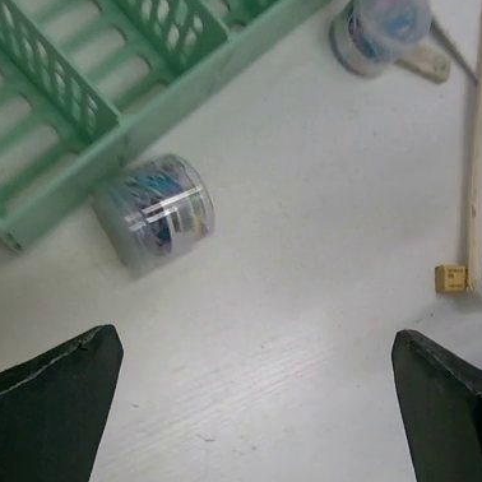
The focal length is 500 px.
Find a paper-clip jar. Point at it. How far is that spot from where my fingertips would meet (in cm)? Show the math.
Where the fingertips would meet: at (254, 339), depth ≈ 14.9 cm
Paper-clip jar: at (157, 209), depth ≈ 28.8 cm
Ahead = object depth − fingertip depth = 28.8 − 14.9 = 13.9 cm
Right of the fingertips ≈ -6.1 cm
Down from the fingertips ≈ -5.9 cm
Total distance = √(ahead² + right² + down²) = √(13.9² + (-6.1)² + (-5.9)²) = 16.3 cm
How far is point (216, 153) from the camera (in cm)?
36.3
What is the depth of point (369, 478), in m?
0.39
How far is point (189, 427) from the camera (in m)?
0.34
